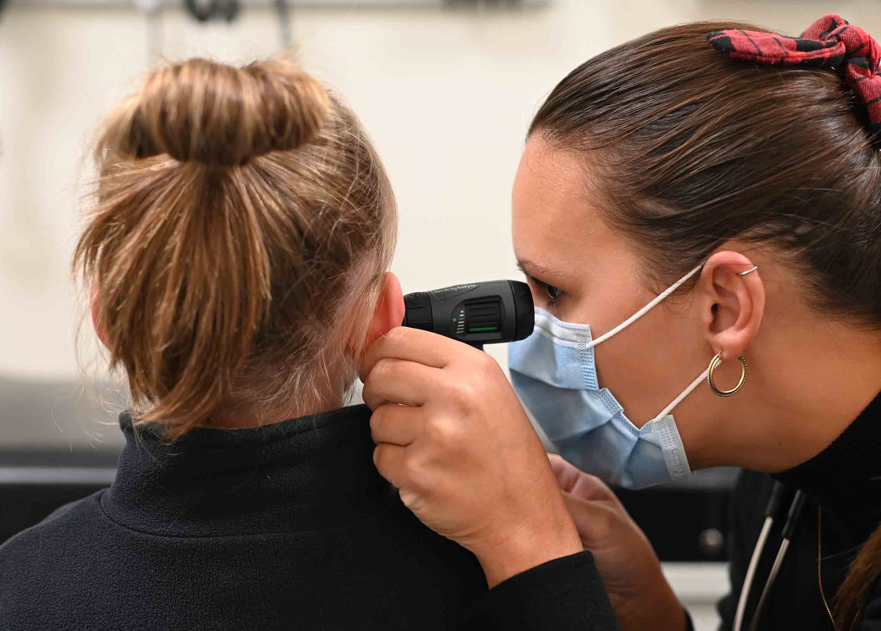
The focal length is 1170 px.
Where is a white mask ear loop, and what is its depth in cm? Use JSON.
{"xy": [644, 309], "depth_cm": 64.2}
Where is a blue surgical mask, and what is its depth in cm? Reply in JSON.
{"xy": [595, 406], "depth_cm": 68.1}
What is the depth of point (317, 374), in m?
0.56
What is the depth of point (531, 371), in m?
0.71
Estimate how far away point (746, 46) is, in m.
0.61
